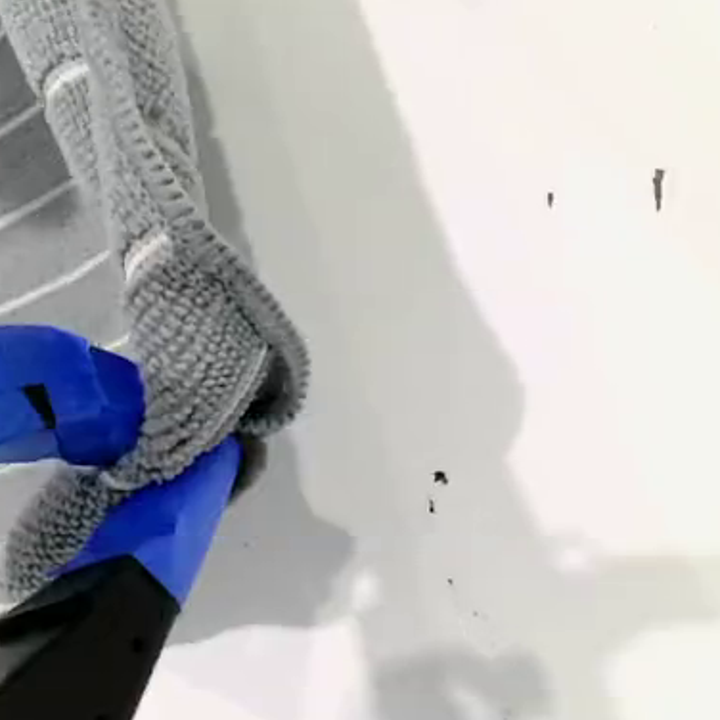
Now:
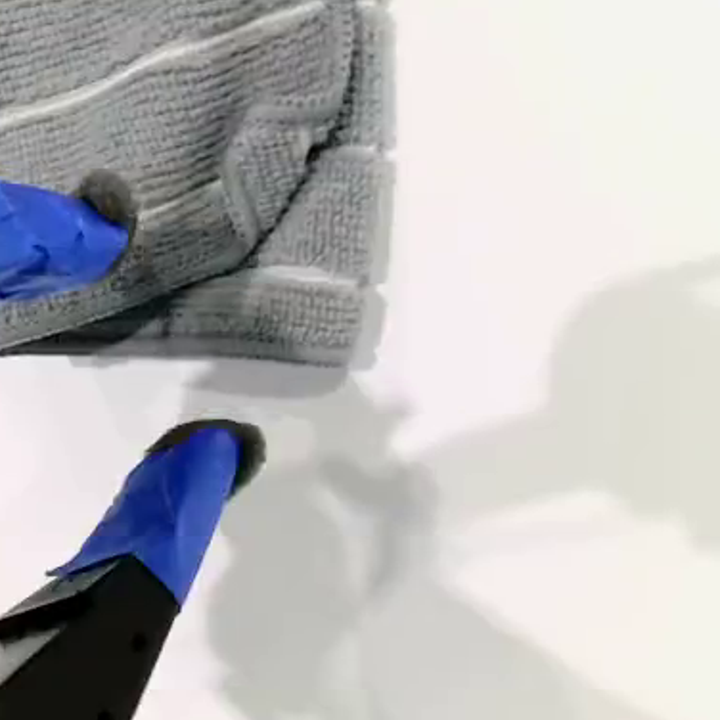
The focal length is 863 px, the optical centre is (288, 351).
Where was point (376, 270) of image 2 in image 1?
hidden
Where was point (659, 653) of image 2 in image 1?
out of view
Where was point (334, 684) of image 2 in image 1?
out of view
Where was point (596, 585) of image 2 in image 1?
out of view
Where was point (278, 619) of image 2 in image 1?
out of view
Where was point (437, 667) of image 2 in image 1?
out of view
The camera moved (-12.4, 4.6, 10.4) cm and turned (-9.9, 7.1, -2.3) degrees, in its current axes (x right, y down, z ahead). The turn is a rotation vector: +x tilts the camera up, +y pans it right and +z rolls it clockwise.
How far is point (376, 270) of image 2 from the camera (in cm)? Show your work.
Same point in image 1: hidden, so can't triangulate
Depth ≈ 17.3 cm
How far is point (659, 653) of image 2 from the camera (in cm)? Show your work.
Same point in image 1: out of view, so can't triangulate
Depth ≈ 17.8 cm
